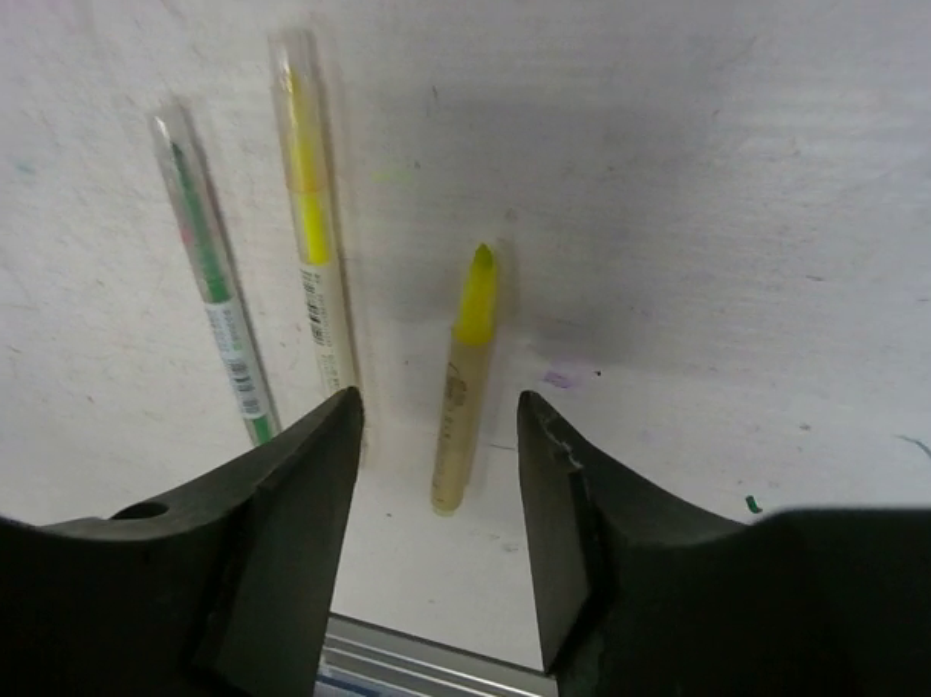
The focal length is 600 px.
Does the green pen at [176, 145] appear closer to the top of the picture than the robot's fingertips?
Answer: yes
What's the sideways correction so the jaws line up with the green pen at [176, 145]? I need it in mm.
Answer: left by 64
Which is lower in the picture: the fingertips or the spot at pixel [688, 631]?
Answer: the spot at pixel [688, 631]
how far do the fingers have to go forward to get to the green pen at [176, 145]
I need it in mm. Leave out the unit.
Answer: 46
